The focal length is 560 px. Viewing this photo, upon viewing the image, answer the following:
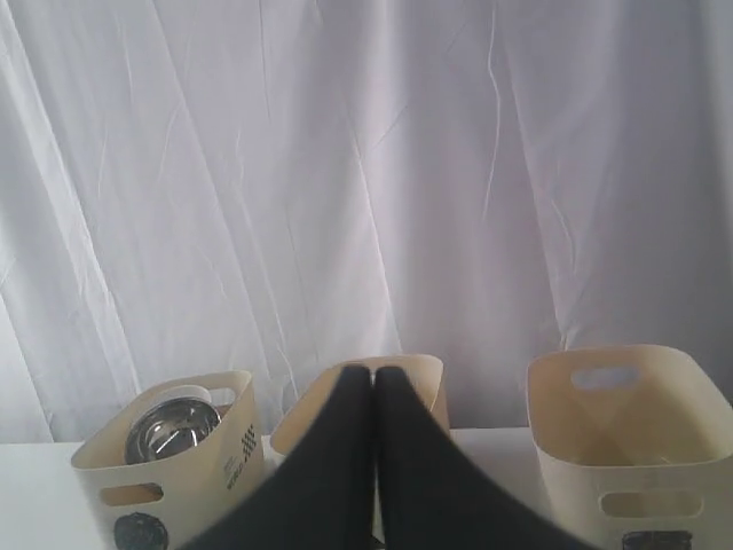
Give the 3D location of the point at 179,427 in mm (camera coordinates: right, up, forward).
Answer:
(-230, -220, 701)

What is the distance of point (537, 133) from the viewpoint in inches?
31.12

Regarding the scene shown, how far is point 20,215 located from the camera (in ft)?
3.37

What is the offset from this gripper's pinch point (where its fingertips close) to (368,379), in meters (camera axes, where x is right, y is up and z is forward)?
(0.001, 0.007, -0.013)

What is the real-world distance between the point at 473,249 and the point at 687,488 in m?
0.45

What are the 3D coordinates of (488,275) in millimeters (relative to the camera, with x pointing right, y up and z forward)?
(188, -40, 864)

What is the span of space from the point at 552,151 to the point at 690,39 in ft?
0.68

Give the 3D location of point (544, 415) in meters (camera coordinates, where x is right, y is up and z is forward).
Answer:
(0.217, -0.201, 0.689)

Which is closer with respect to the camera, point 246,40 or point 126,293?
point 246,40

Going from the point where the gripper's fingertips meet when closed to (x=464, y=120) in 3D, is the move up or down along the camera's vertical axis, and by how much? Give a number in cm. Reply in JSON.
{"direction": "up", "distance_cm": 21.6}

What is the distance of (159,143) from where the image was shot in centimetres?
92.0

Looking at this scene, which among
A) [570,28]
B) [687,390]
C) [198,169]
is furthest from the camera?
[198,169]

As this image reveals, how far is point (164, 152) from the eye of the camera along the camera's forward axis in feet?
3.03

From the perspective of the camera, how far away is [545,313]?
85.9 centimetres

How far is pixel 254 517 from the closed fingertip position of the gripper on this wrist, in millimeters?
57

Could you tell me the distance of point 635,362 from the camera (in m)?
0.69

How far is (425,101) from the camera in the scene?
0.81 m

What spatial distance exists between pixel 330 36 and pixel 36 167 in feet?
1.88

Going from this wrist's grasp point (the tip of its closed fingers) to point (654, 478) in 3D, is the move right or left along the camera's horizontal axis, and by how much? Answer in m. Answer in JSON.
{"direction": "right", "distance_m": 0.238}

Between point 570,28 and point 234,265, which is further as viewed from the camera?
point 234,265

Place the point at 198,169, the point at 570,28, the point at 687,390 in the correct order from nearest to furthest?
the point at 687,390
the point at 570,28
the point at 198,169

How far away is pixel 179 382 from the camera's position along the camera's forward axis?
2.542ft

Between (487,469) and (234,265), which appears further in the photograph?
(234,265)

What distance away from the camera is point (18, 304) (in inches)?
43.13

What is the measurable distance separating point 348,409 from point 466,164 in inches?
29.99

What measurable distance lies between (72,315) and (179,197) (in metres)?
0.34

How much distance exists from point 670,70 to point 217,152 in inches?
25.84
